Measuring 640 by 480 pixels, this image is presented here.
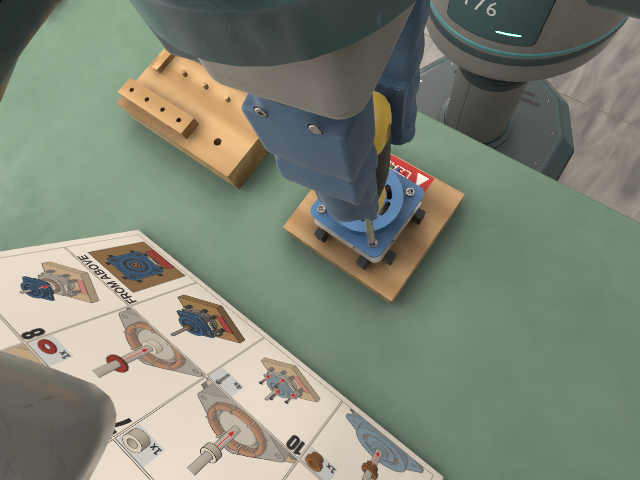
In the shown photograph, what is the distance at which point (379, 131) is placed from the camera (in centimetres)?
16.7

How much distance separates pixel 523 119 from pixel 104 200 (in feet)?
3.369

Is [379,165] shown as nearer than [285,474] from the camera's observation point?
Yes

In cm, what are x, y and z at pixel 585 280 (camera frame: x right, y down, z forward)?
(26.1, 4.0, 38.8)

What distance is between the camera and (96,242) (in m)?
0.423

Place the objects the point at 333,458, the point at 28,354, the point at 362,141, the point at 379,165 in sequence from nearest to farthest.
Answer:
the point at 362,141, the point at 379,165, the point at 28,354, the point at 333,458

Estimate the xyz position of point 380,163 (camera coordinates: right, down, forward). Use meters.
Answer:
(0.029, -0.036, 0.188)

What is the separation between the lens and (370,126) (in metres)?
0.129

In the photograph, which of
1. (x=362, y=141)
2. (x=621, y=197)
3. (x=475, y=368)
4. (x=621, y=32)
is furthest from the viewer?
(x=621, y=32)

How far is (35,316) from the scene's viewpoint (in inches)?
12.19

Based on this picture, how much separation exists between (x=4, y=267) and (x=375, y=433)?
35.7cm

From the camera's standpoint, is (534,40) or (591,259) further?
(534,40)

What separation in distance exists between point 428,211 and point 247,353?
0.756 ft

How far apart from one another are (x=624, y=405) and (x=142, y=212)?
544mm

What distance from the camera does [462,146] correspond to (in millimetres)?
448

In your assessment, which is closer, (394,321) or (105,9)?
(394,321)

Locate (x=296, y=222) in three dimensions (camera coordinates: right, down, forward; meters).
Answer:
(-0.026, -0.019, 0.429)

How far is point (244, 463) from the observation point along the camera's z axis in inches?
11.11

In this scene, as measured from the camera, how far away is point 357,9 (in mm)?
64

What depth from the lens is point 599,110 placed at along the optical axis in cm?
124.1

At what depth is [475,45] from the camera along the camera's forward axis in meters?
0.641

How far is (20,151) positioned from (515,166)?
2.118 ft

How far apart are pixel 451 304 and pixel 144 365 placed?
0.289 meters
